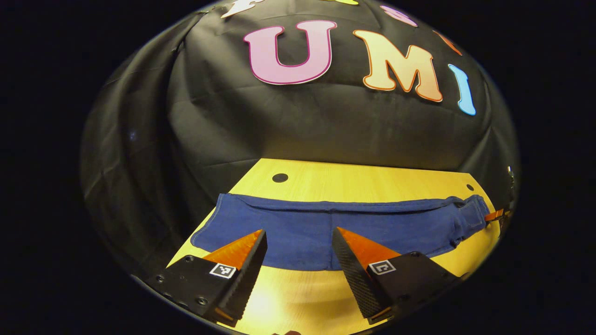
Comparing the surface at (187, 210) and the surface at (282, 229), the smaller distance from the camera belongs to the surface at (282, 229).
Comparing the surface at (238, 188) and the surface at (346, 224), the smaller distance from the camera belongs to the surface at (346, 224).
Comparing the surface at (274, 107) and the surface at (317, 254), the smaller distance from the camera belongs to the surface at (317, 254).
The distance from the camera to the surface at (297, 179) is 474 millimeters.
